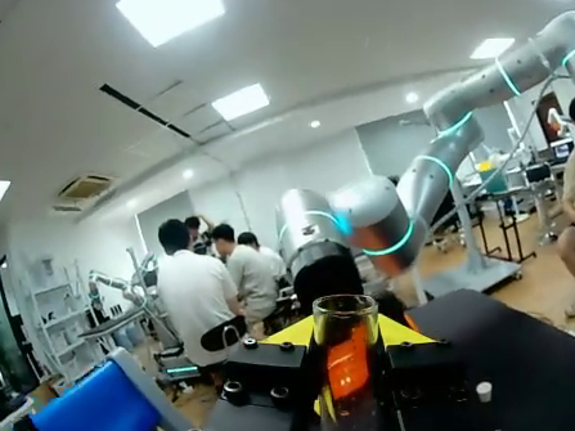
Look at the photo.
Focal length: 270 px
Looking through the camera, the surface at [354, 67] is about 2.96 metres away.
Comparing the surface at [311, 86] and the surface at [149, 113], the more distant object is the surface at [311, 86].
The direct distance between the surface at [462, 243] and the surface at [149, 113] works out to 4.27 metres.
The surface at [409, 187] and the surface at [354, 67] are 3.09 metres apart.
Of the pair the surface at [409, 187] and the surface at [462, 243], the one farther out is the surface at [462, 243].
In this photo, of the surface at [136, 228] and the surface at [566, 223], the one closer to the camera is the surface at [566, 223].
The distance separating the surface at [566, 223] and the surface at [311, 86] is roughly 3.69 metres.
